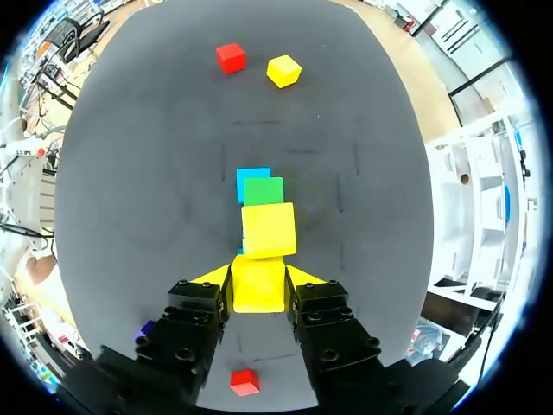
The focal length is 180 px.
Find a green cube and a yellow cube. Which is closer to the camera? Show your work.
Green cube: at (262, 190), depth ≈ 13.4 cm
Yellow cube: at (282, 69), depth ≈ 17.7 cm
Comparison: 13.4 < 17.7
Answer: green cube
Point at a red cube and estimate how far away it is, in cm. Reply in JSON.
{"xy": [231, 56], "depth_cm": 17.3}
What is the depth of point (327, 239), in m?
0.198
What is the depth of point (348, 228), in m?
0.201
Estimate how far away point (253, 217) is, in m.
0.102
